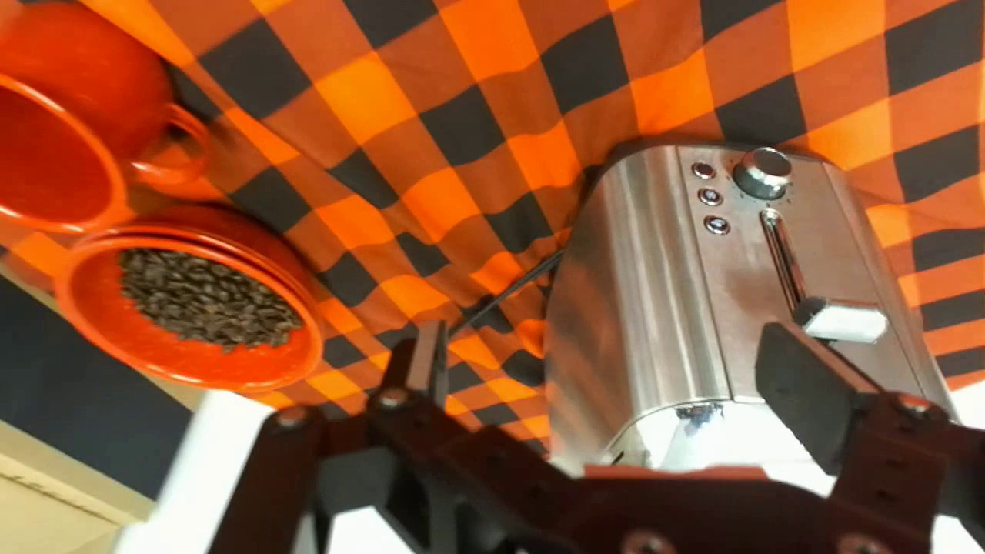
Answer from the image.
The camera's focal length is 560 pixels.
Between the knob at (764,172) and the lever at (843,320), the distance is 3.2 in.
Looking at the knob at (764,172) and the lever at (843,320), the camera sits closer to the lever.
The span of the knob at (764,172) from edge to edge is 1.0 in.
